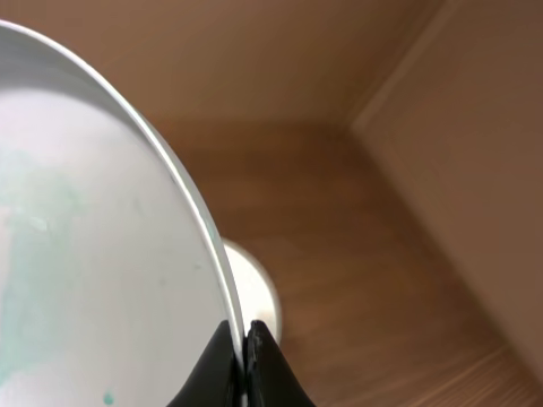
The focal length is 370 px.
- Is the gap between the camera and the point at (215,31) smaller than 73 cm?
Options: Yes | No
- Yes
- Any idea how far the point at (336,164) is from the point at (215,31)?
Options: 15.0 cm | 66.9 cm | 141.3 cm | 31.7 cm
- 31.7 cm
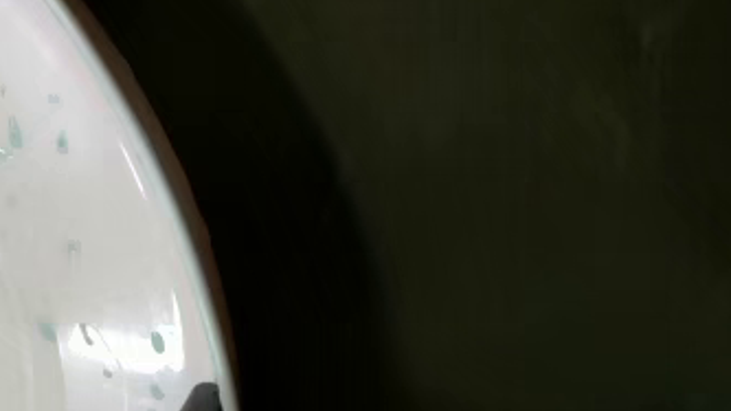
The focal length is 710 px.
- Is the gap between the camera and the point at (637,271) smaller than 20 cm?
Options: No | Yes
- Yes
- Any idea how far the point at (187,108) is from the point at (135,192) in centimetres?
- 1.3 cm
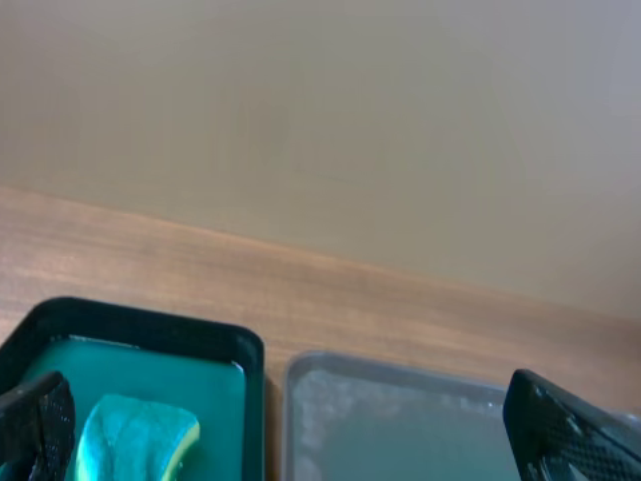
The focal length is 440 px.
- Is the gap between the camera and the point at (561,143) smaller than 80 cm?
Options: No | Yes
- Yes
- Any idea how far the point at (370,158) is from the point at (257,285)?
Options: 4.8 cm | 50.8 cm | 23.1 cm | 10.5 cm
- 23.1 cm
